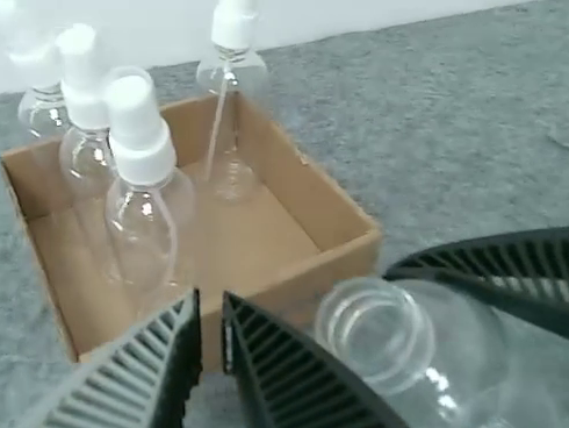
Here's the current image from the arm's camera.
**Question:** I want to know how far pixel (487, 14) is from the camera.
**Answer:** About 63.9 cm.

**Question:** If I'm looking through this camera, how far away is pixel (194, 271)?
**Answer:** About 33.3 cm.

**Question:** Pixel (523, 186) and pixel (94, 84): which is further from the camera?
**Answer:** Pixel (523, 186).

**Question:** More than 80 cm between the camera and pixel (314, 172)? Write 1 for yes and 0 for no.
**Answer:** 0

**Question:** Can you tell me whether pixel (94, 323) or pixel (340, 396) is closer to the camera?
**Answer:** Pixel (340, 396).

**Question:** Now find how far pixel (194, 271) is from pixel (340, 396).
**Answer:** About 25.1 cm.

